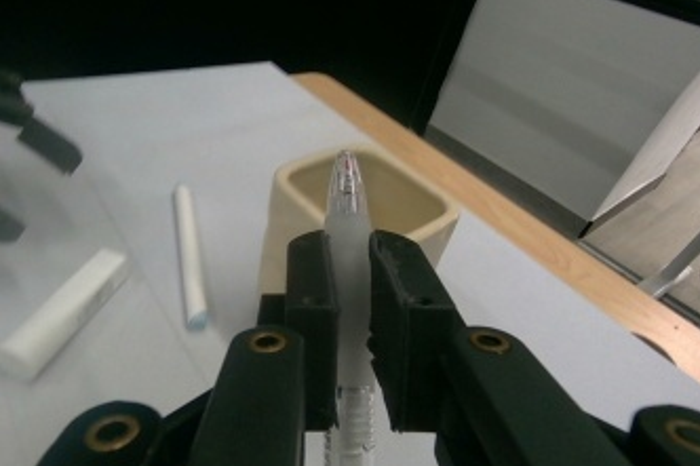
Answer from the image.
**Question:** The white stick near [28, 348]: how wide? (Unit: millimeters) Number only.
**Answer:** 22

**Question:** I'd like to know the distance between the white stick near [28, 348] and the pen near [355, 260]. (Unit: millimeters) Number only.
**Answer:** 210

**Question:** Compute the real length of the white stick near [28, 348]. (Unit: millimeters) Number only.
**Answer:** 90

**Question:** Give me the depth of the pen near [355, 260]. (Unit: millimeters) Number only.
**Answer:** 100

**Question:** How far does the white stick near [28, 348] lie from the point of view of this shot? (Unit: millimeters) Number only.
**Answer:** 233

